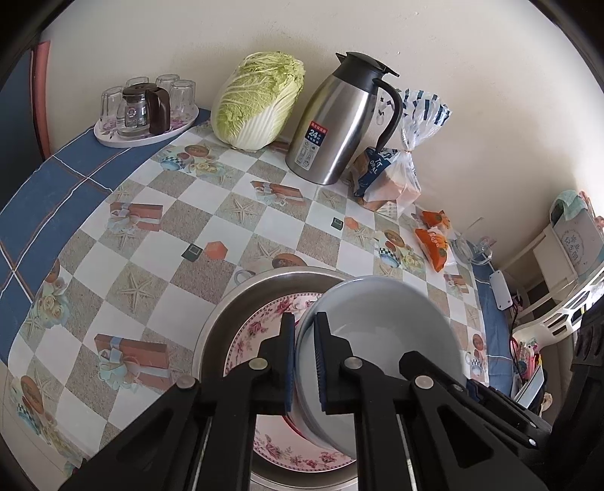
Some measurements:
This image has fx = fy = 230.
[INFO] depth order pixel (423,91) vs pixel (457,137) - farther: pixel (457,137)
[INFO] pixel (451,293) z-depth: 41.6cm
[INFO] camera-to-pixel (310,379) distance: 11.1cm
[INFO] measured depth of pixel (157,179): 30.8cm
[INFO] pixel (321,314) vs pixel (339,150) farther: pixel (339,150)
